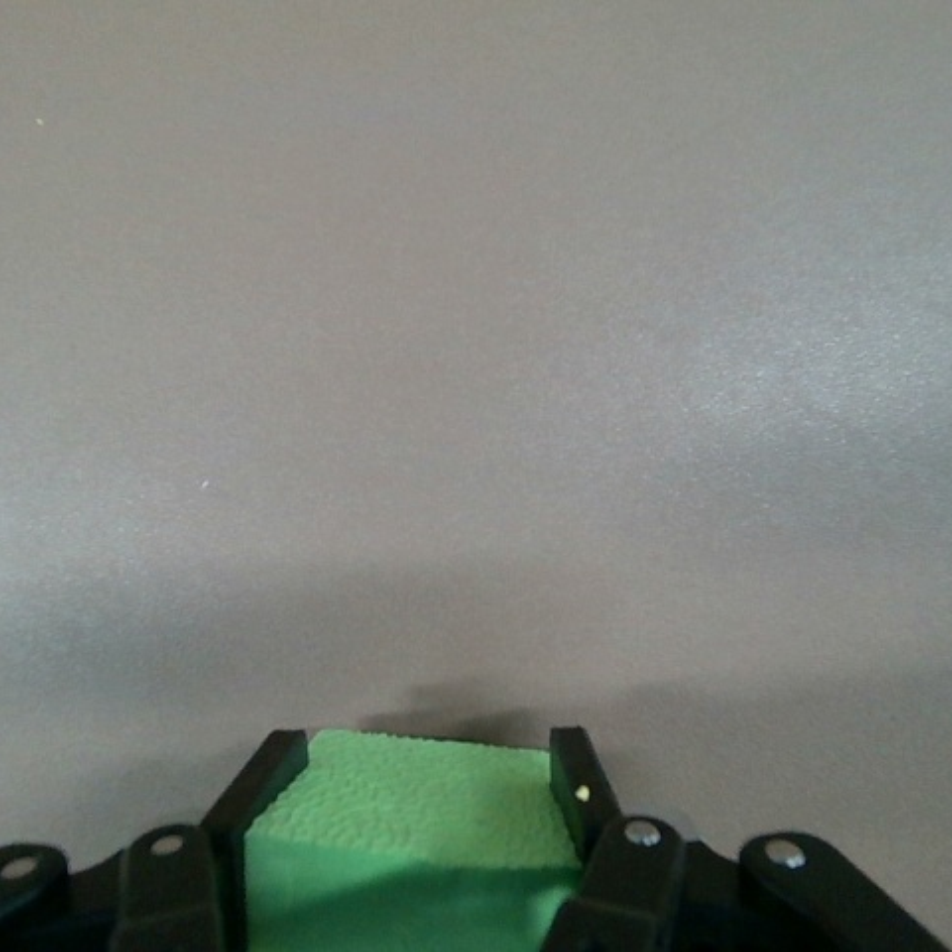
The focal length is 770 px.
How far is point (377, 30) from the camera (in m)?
0.20
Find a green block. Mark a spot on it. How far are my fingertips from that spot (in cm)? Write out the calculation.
Where the fingertips would meet: at (428, 758), depth ~ 16.4 cm
Green block: at (401, 843), depth ~ 12.4 cm
Ahead = object depth - fingertip depth = 12.4 - 16.4 = -4.0 cm
Right of the fingertips ~ -0.2 cm
Down from the fingertips ~ -0.1 cm
Straight-line distance = sqrt(ahead**2 + right**2 + down**2) = sqrt((-4.0)**2 + (-0.2)**2 + (-0.1)**2) = 4.0 cm
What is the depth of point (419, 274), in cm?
19.3
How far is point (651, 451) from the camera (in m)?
0.19
